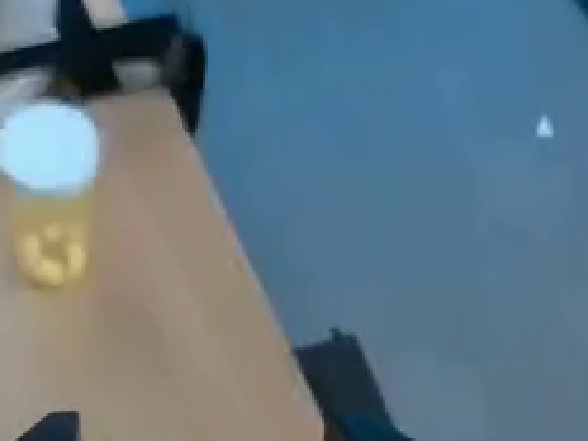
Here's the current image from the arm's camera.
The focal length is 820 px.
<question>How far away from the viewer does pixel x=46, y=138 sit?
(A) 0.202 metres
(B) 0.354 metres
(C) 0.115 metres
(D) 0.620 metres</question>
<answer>(A) 0.202 metres</answer>
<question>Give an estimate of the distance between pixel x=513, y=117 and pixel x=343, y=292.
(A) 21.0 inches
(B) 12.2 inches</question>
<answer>(A) 21.0 inches</answer>
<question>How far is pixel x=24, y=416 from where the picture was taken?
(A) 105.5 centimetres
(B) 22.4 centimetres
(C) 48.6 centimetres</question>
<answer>(B) 22.4 centimetres</answer>
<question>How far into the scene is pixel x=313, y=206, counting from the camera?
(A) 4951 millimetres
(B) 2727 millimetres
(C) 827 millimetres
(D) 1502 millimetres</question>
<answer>(D) 1502 millimetres</answer>
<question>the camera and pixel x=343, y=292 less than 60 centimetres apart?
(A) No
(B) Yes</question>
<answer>(A) No</answer>
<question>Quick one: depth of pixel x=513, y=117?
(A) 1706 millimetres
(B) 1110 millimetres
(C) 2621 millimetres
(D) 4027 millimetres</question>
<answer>(A) 1706 millimetres</answer>
